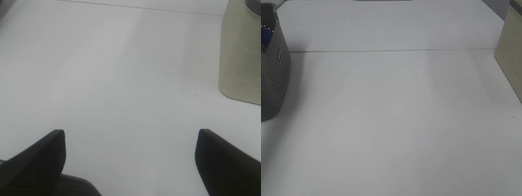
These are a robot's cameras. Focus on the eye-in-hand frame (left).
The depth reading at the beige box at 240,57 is 37 centimeters.
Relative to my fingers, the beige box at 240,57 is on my right.
